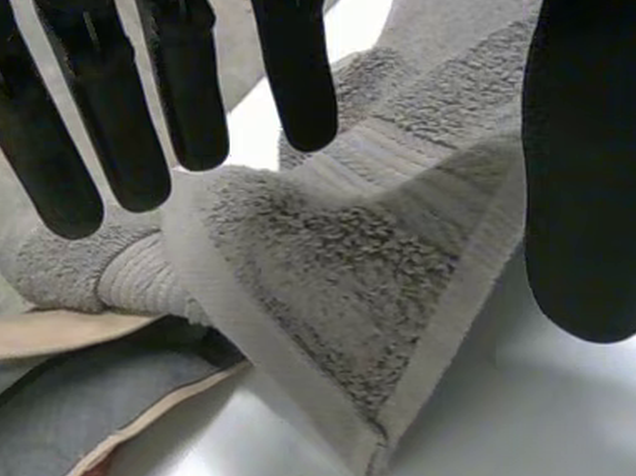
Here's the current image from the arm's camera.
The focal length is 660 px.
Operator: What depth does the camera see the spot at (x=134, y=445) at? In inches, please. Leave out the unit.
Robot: 9.9
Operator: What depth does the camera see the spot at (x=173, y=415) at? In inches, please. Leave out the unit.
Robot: 9.9
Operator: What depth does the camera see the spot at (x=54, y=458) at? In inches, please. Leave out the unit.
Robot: 8.3
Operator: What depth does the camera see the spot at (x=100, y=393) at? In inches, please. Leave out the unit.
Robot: 8.9
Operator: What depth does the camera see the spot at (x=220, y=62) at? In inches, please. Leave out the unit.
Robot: 26.6
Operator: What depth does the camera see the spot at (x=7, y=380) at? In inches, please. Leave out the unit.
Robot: 9.0
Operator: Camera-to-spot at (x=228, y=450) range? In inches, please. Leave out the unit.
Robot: 8.7
